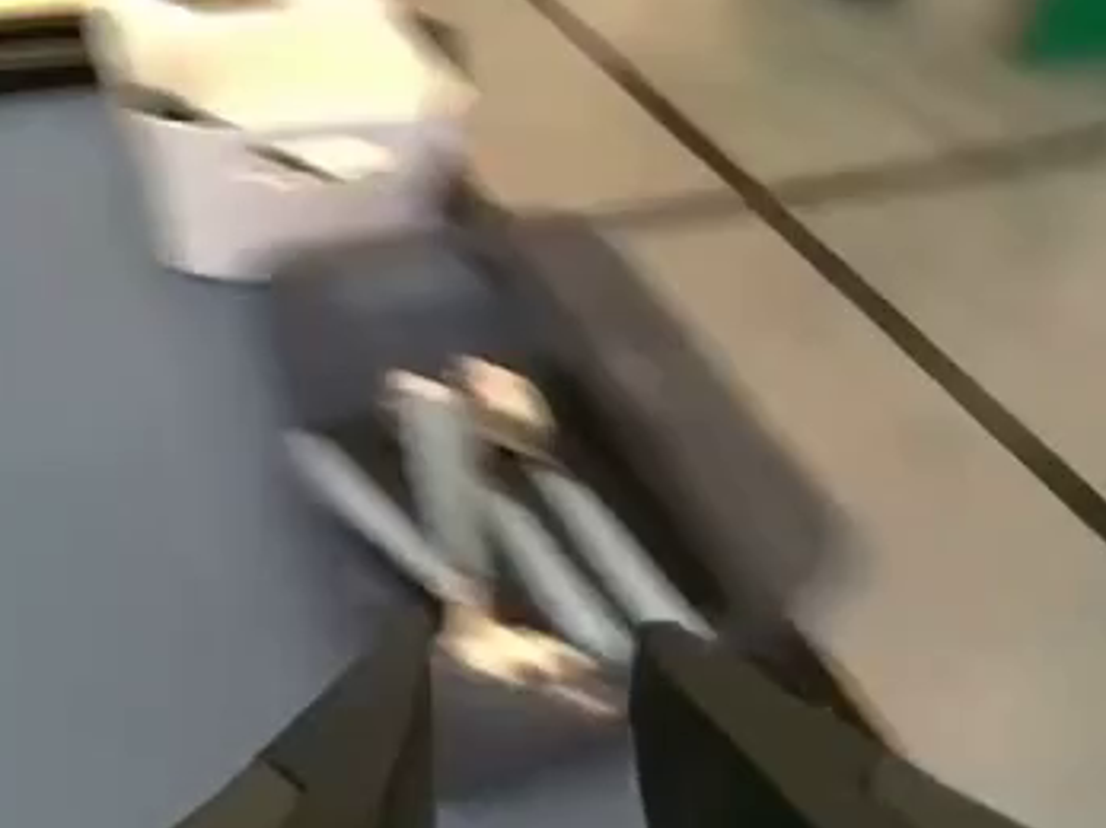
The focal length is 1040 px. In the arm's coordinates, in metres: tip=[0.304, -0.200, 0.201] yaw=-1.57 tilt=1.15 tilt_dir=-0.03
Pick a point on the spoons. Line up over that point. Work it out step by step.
Spoons: pixel (546, 578)
Going straight down, the gripper lands: below the picture
Offset right in the picture ≈ 0.049 m
Offset up in the picture ≈ 0.183 m
Picture right, in the arm's axes = (cos(yaw), sin(yaw)) = (cos(-1.57), sin(-1.57)) = (0.001, -1.000)
Picture up, in the arm's axes = (-sin(yaw), cos(yaw)) = (1.000, 0.001)
Move = offset right × picture right + offset up × picture up = 0.049 × (0.001, -1.000) + 0.183 × (1.000, 0.001) = (0.183, -0.049) m
Target = tip + move = (0.304, -0.200) + (0.183, -0.049) = (0.487, -0.249) m
Length of the move = √(0.183² + (-0.049)²) = 0.189 m
Already lined up (within 0.02 m)? 0.189 ≥ 0.02, so no
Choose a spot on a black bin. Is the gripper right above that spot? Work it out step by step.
Black bin: pixel (699, 390)
Going straight down, the gripper lands: below the picture
Offset right in the picture ≈ 0.094 m
Offset up in the picture ≈ 0.215 m
Picture right, in the arm's axes = (cos(yaw), sin(yaw)) = (cos(-1.57), sin(-1.57)) = (0.001, -1.000)
Picture up, in the arm's axes = (-sin(yaw), cos(yaw)) = (1.000, 0.001)
Move = offset right × picture right + offset up × picture up = 0.094 × (0.001, -1.000) + 0.215 × (1.000, 0.001) = (0.215, -0.094) m
Target = tip + move = (0.304, -0.200) + (0.215, -0.094) = (0.519, -0.294) m
Length of the move = √(0.215² + (-0.094)²) = 0.235 m
Lined up (within 0.02 m)? 0.235 ≥ 0.02, so no
